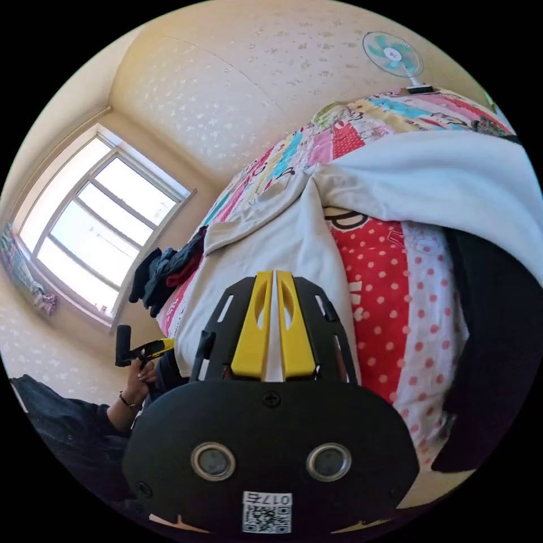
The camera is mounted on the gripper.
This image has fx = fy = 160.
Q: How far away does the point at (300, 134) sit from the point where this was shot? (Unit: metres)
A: It's about 0.884 metres away.
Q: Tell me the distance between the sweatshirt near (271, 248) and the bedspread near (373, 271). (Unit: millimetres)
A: The distance is about 210 millimetres.
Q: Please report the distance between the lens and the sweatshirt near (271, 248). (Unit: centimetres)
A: Looks like 32.7 centimetres.
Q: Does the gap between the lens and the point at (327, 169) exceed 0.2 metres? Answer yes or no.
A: Yes.
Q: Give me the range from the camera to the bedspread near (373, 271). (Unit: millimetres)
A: Looks like 160 millimetres.
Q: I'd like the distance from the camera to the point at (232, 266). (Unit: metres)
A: 0.396 metres, roughly.
